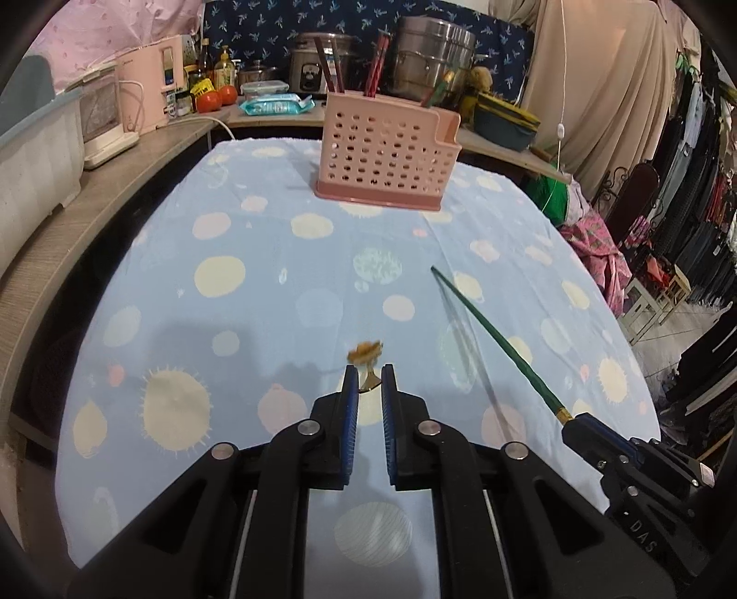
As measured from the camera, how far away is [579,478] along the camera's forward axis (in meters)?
0.164

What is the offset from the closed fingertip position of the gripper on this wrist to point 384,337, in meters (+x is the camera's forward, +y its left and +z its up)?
(0.105, -0.013, 0.002)

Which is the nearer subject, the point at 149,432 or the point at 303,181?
the point at 149,432

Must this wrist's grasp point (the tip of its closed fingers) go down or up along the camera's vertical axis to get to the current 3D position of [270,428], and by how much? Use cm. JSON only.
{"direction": "down", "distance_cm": 5.3}

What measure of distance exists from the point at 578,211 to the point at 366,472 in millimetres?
1195

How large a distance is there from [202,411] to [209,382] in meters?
0.024

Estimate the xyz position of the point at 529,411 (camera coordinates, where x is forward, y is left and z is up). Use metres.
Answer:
(0.207, -0.142, -0.099)

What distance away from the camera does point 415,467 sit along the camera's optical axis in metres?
0.066

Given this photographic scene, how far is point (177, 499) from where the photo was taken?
1.70 inches

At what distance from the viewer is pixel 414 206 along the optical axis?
0.387 meters

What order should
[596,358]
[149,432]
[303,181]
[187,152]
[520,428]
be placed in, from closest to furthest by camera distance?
1. [149,432]
2. [520,428]
3. [596,358]
4. [303,181]
5. [187,152]

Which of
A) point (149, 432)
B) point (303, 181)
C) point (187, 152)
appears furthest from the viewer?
point (187, 152)

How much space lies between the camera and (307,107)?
621mm

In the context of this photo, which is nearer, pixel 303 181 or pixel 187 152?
pixel 303 181

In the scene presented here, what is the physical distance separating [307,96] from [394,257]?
32.31 inches

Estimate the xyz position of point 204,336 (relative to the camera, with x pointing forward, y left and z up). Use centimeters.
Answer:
(20.3, 13.5, -3.1)

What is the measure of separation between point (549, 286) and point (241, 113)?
2.753 ft

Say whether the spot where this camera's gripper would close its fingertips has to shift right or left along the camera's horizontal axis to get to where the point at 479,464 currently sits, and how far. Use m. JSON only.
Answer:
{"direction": "right", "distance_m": 0.031}

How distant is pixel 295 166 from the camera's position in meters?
0.413

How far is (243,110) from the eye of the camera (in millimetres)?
630

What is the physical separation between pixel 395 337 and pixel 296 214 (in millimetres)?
195

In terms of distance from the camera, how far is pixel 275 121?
0.579m

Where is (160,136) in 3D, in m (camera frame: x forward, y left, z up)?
(0.408, 0.447, 0.348)

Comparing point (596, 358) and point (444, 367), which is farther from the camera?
point (596, 358)

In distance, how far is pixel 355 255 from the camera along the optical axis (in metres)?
0.294

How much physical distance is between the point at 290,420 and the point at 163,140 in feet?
1.892

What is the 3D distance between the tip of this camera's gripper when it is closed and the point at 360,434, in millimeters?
76
